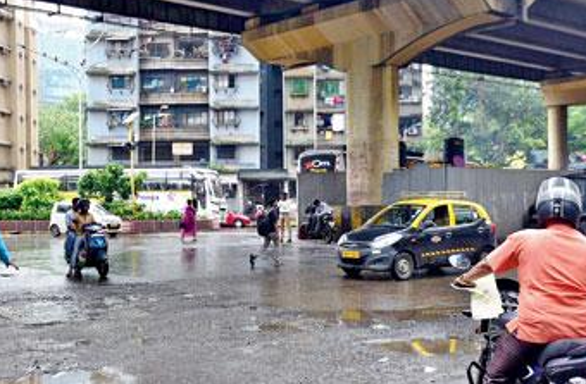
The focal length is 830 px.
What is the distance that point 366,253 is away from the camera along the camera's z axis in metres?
16.5

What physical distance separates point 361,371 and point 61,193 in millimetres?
37594

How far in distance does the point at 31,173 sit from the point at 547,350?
53.6m

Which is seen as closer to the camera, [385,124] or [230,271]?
[230,271]

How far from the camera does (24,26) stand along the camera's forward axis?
72.1 metres

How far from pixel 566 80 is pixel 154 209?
22.8m

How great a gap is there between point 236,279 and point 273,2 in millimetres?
14974

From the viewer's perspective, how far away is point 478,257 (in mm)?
17580

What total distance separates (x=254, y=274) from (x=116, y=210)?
2328 centimetres

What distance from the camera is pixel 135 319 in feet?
37.5

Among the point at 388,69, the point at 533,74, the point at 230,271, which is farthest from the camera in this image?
the point at 533,74

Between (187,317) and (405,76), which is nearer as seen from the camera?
(187,317)

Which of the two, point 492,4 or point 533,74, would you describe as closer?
point 492,4

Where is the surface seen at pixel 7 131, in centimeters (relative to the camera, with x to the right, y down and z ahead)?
(-2271, -478, 6764)

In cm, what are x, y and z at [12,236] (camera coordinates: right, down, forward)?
(-1209, 195, 3653)

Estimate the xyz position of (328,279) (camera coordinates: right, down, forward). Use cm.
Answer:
(71, 177, 1670)

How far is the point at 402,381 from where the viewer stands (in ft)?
24.0

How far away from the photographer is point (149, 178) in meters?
47.7

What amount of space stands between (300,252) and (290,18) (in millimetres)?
8967

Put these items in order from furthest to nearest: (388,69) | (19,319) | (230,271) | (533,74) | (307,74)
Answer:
(307,74), (533,74), (388,69), (230,271), (19,319)

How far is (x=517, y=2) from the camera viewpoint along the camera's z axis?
25.2 metres

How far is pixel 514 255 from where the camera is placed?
476 centimetres

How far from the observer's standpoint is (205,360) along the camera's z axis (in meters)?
8.37
